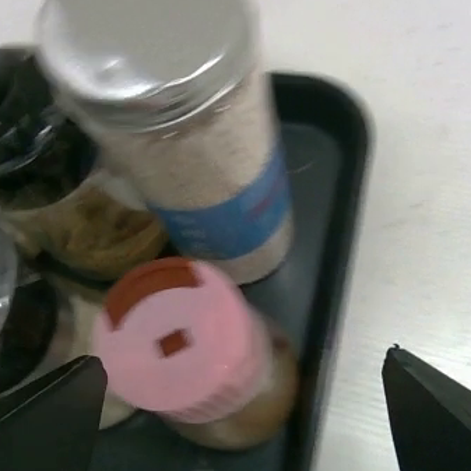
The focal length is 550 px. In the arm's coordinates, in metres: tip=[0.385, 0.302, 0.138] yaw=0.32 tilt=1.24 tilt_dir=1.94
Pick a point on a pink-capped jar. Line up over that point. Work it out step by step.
Pink-capped jar: pixel (183, 345)
Where the gripper would land: (248, 372)
Gap right in the image: about -0.018 m
Gap up in the image: about 0.007 m
Image right, in the arm's axes = (cos(yaw), sin(yaw)) = (cos(0.32), sin(0.32)) = (0.949, 0.315)
Image up, in the arm's axes = (-sin(yaw), cos(yaw)) = (-0.315, 0.949)
Move = gap right * image right + gap up * image up = -0.018 * (0.949, 0.315) + 0.007 * (-0.315, 0.949) = (-0.019, 0.001) m
New position = tip + move = (0.385, 0.302) + (-0.019, 0.001) = (0.366, 0.303) m
Distance to move = sqrt((-0.019)^2 + 0.001^2) = 0.019 m
Lined up before moving (within 0.02 m)? 0.019 < 0.02, so yes
